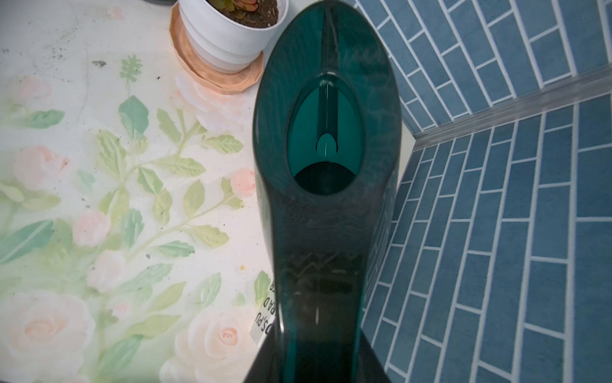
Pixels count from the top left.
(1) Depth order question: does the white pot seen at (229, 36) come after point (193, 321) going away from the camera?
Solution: No.
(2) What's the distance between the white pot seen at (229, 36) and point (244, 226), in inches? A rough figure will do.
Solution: Around 10 inches, point to point.
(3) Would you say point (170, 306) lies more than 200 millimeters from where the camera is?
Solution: Yes.
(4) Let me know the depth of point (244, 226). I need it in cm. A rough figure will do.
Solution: It's 35 centimeters away.
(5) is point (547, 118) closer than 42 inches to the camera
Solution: Yes.
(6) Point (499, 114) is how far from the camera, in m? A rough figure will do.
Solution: It's 0.48 meters away.
